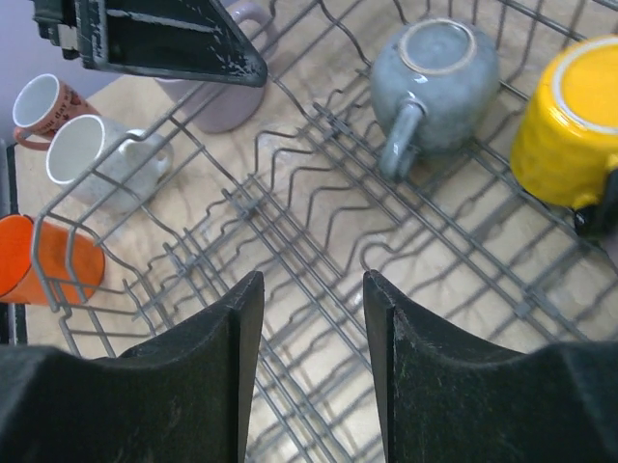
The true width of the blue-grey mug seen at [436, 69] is 9.0 cm.
